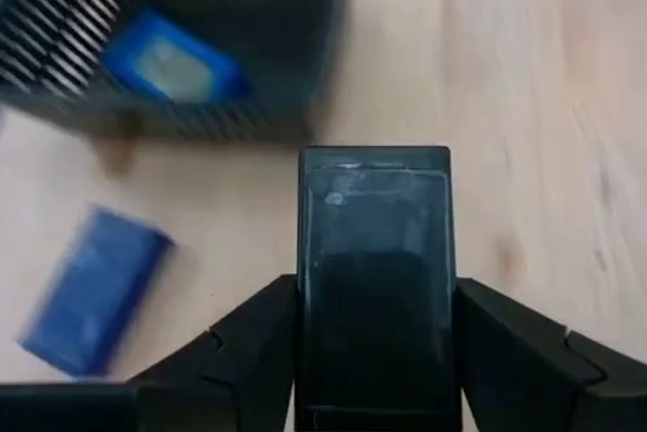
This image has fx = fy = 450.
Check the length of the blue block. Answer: 2.4 inches.
